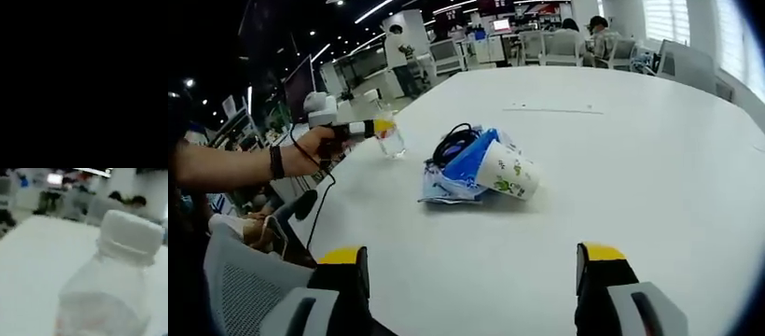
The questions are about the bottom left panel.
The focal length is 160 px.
Operator: how far between the point at <119, 223> and the point at <99, 264>
[cm]
Robot: 2.2 cm
Operator: How much is the distance from the point at <55, 302> to the point at <156, 202>? [cm]
Robot: 533.0 cm
Operator: Camera-to-point at <119, 223> range? [cm]
Robot: 7.1 cm
Operator: Estimate how far from the lens the point at <99, 264> is. [cm]
Robot: 7.9 cm
